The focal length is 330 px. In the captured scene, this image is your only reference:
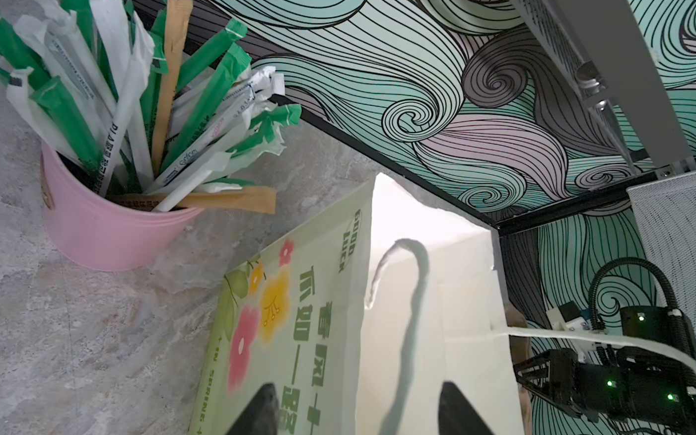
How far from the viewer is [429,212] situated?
218 millimetres

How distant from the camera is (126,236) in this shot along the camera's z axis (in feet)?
0.77

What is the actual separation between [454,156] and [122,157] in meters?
0.58

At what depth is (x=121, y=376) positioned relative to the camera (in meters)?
0.30

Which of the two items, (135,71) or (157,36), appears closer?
(135,71)

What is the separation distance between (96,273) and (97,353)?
65 mm

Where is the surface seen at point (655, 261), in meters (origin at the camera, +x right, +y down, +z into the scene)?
(0.562, 0.075, 0.592)

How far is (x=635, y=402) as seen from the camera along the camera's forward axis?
406 mm

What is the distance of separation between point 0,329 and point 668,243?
904mm

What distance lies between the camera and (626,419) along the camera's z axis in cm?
41.5

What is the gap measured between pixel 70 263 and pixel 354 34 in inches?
15.78

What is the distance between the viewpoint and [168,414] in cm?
31.8

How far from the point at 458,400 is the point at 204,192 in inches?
7.21

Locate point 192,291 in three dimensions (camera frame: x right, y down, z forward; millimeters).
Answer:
(-163, 72, 361)

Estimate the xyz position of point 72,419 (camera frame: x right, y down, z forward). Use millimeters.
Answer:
(-218, 150, 278)

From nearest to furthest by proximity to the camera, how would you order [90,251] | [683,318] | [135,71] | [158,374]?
1. [135,71]
2. [90,251]
3. [158,374]
4. [683,318]

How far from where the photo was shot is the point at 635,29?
0.26 m

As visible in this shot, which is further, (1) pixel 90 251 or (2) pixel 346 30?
(2) pixel 346 30

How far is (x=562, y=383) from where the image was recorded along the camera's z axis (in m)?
0.47

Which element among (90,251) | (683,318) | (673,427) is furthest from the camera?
(683,318)

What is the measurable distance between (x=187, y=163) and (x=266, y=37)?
28.7cm

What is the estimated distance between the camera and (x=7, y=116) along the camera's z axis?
30.4cm

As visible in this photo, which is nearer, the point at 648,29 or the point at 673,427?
the point at 673,427
